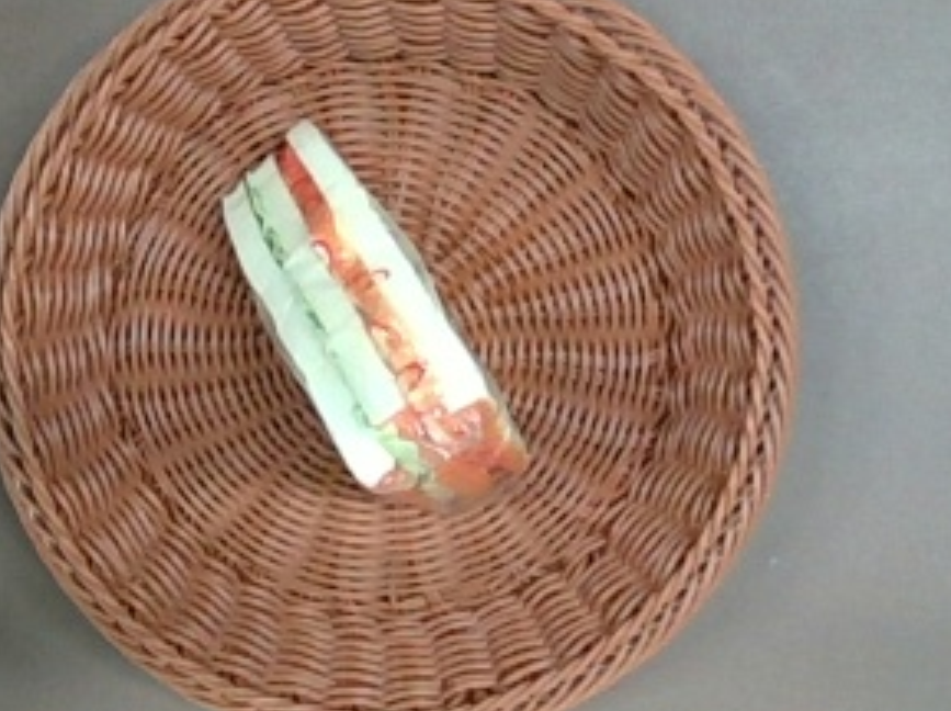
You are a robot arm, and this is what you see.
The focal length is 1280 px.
**Question:** Which is the wider of the two in real life, the basket at [93, 459] or the sandwich? Return JSON.
**Answer:** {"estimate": "basket"}

**Question:** The sandwich remains still. In the picture, must the basket at [93, 459] travel down or up to get to it? Return JSON.
**Answer:** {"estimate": "up"}

**Question:** I'm trying to figure out the layout here. Is the basket at [93, 459] on the left or the right of the sandwich in the photo? Return JSON.
**Answer:** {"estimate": "left"}

